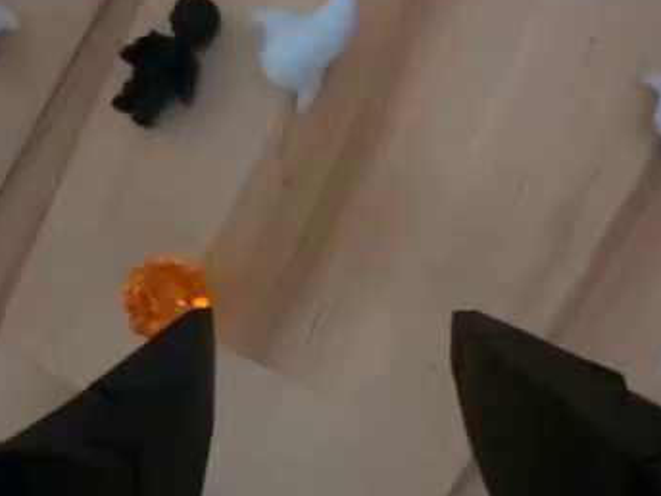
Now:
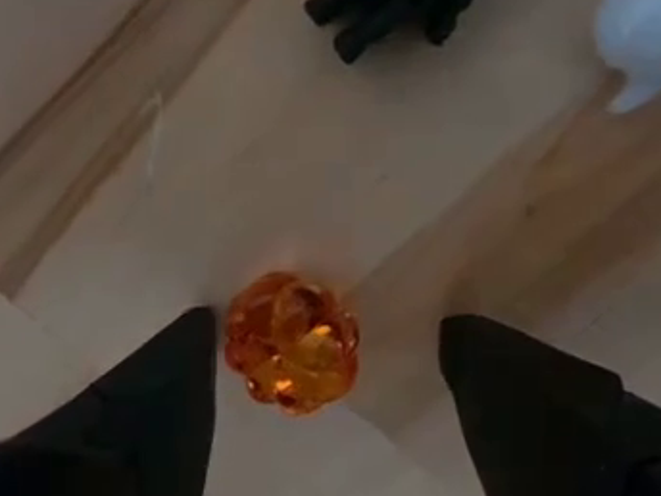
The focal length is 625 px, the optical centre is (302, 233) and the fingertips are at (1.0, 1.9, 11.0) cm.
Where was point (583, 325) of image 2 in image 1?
[346, 246]
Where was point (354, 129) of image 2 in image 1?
[166, 165]
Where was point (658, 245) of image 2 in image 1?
[362, 179]
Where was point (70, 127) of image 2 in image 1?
[7, 218]
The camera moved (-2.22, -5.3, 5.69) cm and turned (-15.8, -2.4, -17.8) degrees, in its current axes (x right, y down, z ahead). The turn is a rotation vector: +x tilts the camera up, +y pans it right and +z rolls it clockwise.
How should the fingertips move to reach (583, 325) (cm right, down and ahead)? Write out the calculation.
Same point in image 1: (346, 246)
Lens distortion: small
With the camera's turn undone = (346, 246) rotated by (15.8, 2.4, 17.8) degrees = (395, 90)
Parallax in y = 90 - 325 = -235 px
Pixels from centre = 90 - 233 = -143 px
Depth = (focal length · move down - pixels from centre · move ahead) / parallax = (625 · (-5.3) - (-143) · 5.69) / (-235) = (-3312.5 - (-813.67)) / (-235) = -2498.83 / (-235) = 10.6 cm
Right of the camera = (x - centre x) · depth / focal length = (583 - 302) · 10.6 / 625 = 4.8 cm
Down from the camera = (y - centre y) · depth / focal length = (325 - 233) · 10.6 / 625 = 1.6 cm
From the fingertips = (right, down, depth) - fingertips = (4.8, 1.6, 10.6) - (1.0, 1.9, 11.0) = (3.8, -0.3, -0.4) cm
Between the fingers? maybe
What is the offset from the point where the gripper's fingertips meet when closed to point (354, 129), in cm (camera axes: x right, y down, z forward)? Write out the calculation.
Same point in image 1: (166, 165)
Lens distortion: small
With the camera's turn undone = (166, 165) rotated by (15.8, 2.4, 17.8) degrees = (240, -54)
Parallax in y = -54 - 129 = -183 px
Pixels from centre = -54 - 233 = -287 px
Depth = (focal length · move down - pixels from centre · move ahead) / parallax = (625 · (-5.3) - (-287) · 5.69) / (-183) = (-3312.5 - (-1633.03)) / (-183) = -1679.47 / (-183) = 9.2 cm
Right of the camera = (x - centre x) · depth / focal length = (354 - 302) · 9.2 / 625 = 0.8 cm
Down from the camera = (y - centre y) · depth / focal length = (129 - 233) · 9.2 / 625 = -1.5 cm
From the fingertips = (right, down, depth) - fingertips = (0.8, -1.5, 9.2) - (1.0, 1.9, 11.0) = (-0.2, -3.4, -1.8) cm
Between the fingers? no
